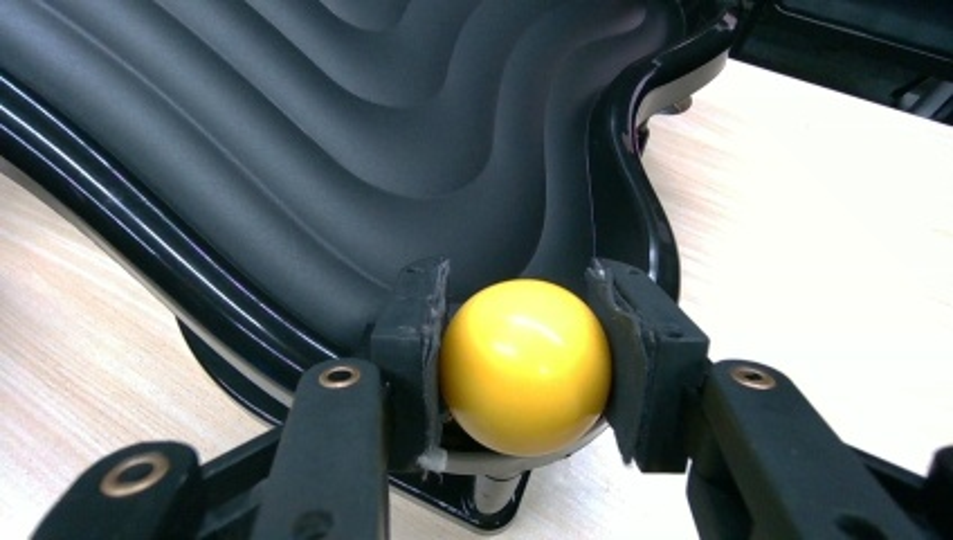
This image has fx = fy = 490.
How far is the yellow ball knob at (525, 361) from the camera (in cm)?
8.7
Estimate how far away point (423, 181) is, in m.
0.127
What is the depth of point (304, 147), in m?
0.112
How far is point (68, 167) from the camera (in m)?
0.084
